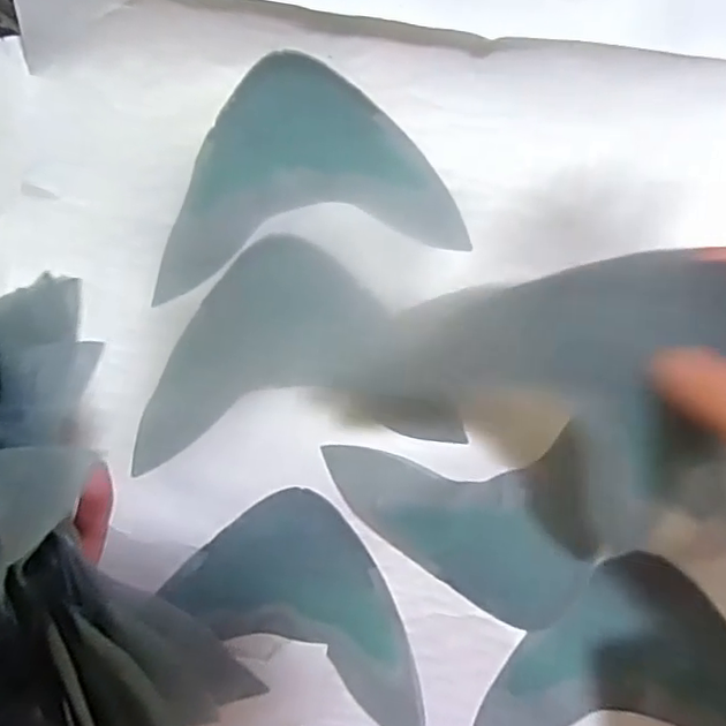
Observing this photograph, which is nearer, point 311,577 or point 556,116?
point 556,116

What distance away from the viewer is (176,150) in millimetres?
350

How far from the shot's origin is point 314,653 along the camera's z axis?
1.288 feet

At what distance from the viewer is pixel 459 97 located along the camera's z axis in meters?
0.346

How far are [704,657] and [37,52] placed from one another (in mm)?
463

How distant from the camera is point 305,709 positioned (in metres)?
0.394

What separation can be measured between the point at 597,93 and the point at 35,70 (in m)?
0.300

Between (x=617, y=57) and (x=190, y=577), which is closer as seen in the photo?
(x=617, y=57)

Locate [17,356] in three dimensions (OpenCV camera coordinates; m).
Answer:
(-0.112, -0.003, 0.220)

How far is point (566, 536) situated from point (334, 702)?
6.00 inches

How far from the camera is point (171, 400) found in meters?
0.374

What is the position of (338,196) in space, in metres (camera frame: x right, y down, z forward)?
(-0.014, -0.094, 0.364)

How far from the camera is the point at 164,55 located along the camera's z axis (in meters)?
0.327

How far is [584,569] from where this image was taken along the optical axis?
0.388 meters

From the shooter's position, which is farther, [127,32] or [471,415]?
[471,415]

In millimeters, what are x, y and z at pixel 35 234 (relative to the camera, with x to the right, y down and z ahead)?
(-177, -71, 354)

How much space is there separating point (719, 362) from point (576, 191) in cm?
14.1

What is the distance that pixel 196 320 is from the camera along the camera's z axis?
1.218 feet

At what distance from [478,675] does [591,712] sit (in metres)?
0.061

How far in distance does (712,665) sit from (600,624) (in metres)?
0.054

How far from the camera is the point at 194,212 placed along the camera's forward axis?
0.361 metres
